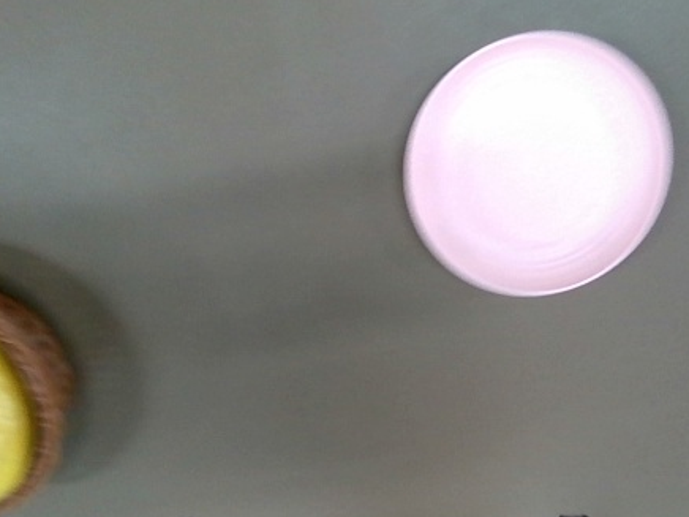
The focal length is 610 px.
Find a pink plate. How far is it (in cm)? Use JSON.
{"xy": [539, 152], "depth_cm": 47.7}
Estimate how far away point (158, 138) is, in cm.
49.0
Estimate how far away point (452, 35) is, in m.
0.46
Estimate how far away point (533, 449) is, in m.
0.58
